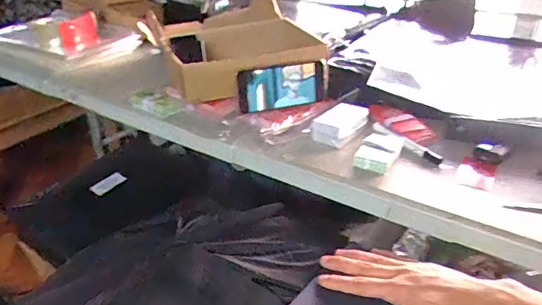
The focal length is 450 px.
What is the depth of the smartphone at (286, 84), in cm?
78.3
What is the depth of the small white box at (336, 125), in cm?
75.4
